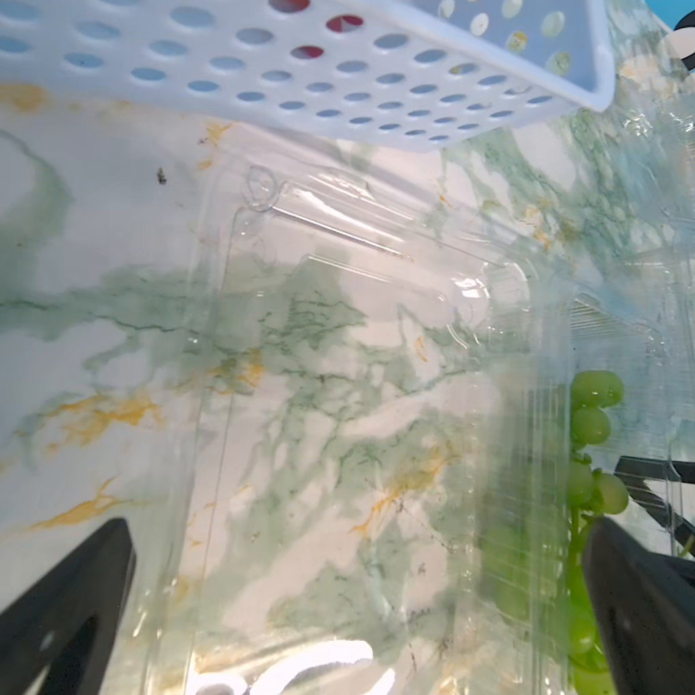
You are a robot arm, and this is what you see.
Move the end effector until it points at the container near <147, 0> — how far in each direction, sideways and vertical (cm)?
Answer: left by 4.0 / up by 9.4
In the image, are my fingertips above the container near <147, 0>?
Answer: no
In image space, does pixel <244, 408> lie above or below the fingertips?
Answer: above
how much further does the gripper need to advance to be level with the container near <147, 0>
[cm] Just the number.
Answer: 4.1
